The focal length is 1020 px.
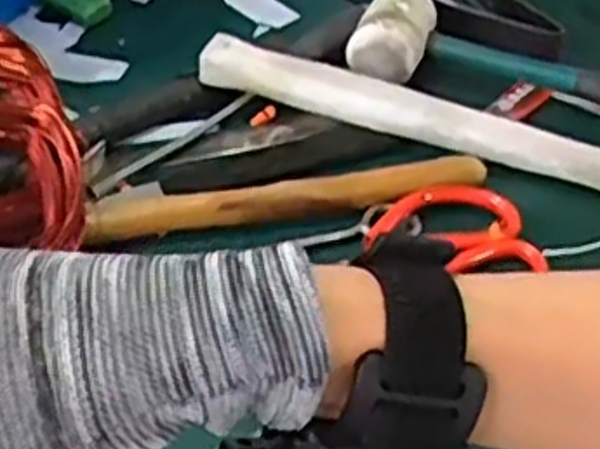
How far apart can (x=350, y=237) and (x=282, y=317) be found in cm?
33.0

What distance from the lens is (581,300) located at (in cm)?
26.6

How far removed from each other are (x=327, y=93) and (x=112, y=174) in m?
0.135

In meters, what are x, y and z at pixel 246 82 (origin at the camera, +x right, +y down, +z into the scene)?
(-0.032, -0.086, 0.619)

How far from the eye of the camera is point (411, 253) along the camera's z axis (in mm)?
260

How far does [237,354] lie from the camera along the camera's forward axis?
0.239 metres

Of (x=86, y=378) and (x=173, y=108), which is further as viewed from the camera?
(x=173, y=108)

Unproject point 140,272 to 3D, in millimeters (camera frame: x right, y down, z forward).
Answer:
(-38, 11, 247)

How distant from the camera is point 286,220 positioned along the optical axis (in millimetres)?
565

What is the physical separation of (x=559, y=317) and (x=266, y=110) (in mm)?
408

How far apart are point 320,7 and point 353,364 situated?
0.531 meters

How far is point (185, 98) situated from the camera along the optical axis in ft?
2.080

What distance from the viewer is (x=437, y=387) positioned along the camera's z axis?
25.6cm

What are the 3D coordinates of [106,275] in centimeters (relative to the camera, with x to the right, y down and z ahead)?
(-4.6, 1.2, 24.5)

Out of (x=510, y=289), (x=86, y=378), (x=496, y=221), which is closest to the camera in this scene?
(x=86, y=378)

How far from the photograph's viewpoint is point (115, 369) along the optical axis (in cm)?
23.4

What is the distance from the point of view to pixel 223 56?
0.625 m

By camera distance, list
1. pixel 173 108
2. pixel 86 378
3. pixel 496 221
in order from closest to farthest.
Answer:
1. pixel 86 378
2. pixel 496 221
3. pixel 173 108

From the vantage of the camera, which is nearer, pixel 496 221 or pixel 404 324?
pixel 404 324

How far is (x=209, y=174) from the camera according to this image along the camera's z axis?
24.15 inches

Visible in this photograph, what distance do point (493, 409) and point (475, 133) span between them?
1.160ft

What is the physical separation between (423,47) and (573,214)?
0.148m

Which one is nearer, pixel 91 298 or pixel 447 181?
pixel 91 298
